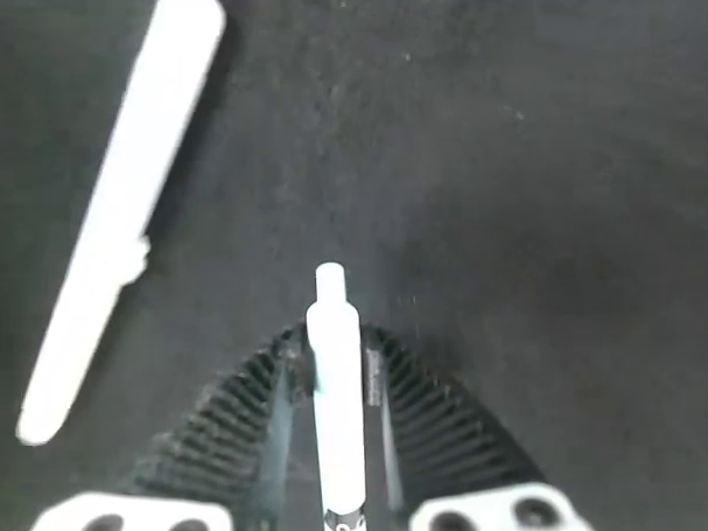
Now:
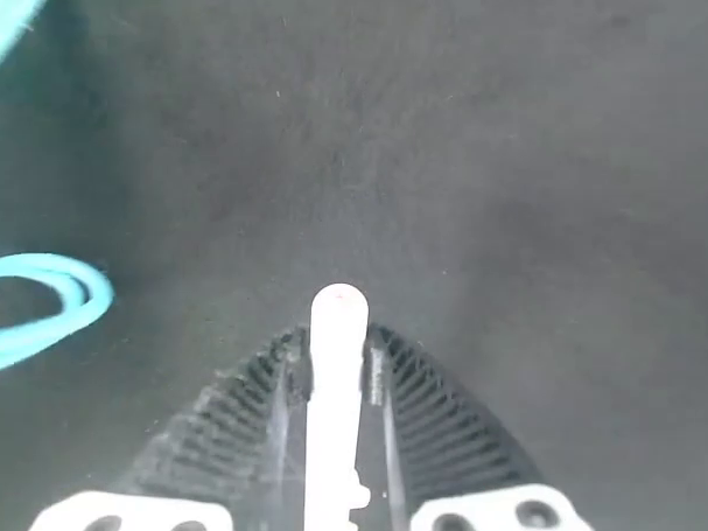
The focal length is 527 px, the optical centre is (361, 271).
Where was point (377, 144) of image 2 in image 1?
[305, 142]
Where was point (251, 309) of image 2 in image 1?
[164, 360]
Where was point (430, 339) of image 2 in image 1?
hidden
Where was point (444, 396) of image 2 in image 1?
on the gripper
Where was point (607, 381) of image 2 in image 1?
[641, 440]
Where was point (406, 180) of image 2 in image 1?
[352, 192]
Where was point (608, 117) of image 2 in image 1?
[657, 88]
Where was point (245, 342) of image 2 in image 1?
[163, 397]
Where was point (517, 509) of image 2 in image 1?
on the gripper
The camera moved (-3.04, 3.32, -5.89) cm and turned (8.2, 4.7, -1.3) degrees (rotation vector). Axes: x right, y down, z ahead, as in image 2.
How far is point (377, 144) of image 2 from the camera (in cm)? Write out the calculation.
Same point in image 1: (305, 142)
Lens distortion: small
With the camera's turn undone = (305, 142) rotated by (-8.2, -4.7, 1.3) degrees = (265, 217)
Disparity in x = 265 - 377 = -112 px
Pixels from centre = 265 - 361 = -96 px
Depth = (focal length * move right - pixels from centre * move ahead) / disparity = (527 * (-3.04) - (-96) * (-5.89)) / (-112) = (-1602.08 - 565.44) / (-112) = -2167.52 / (-112) = 19.4 cm
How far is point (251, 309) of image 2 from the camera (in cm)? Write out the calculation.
Same point in image 1: (164, 360)
Lens distortion: small
With the camera's turn undone = (164, 360) rotated by (-8.2, -4.7, 1.3) degrees = (102, 439)
Disparity in x = 102 - 251 = -149 px
Pixels from centre = 102 - 361 = -259 px
Depth = (focal length * move right - pixels from centre * move ahead) / disparity = (527 * (-3.04) - (-259) * (-5.89)) / (-149) = (-1602.08 - 1525.51) / (-149) = -3127.59 / (-149) = 21.0 cm
